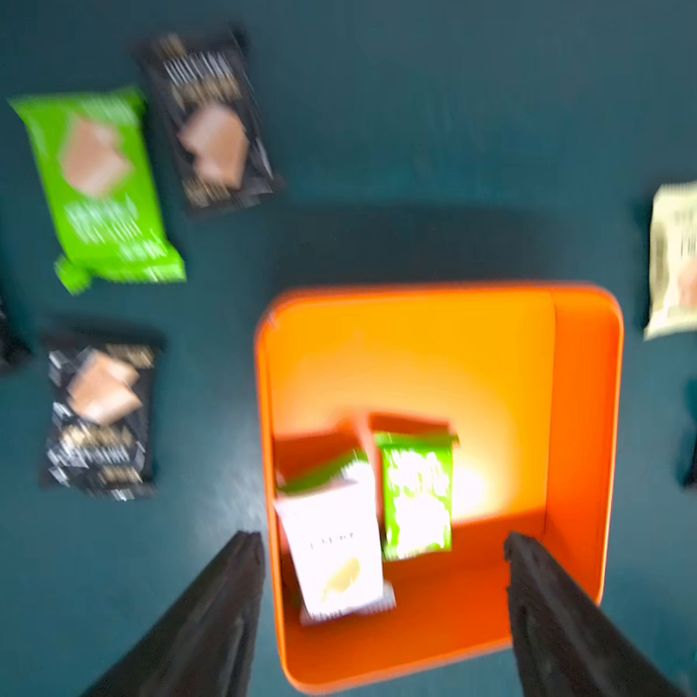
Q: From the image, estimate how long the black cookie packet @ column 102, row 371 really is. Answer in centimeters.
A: From one end to the other, the black cookie packet @ column 102, row 371 is roughly 7.5 cm.
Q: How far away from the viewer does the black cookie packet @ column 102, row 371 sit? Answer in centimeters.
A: Measured from the camera, the black cookie packet @ column 102, row 371 is 18.8 cm away.
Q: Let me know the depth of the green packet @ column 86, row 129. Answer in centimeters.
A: Measured from the camera, the green packet @ column 86, row 129 is 17.6 cm away.
